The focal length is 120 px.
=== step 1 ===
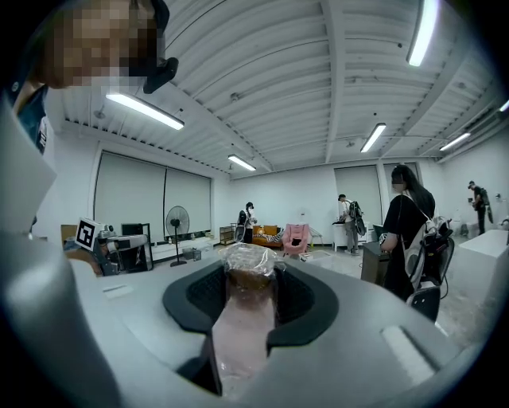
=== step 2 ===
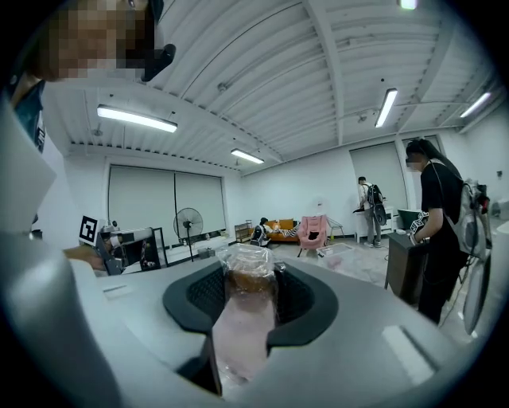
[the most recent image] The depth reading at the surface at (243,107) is 1.7 m.
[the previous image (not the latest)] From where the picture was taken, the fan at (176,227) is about 2.6 m away.
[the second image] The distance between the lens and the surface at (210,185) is 4.3 m.
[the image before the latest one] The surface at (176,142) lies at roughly 2.5 m from the camera.
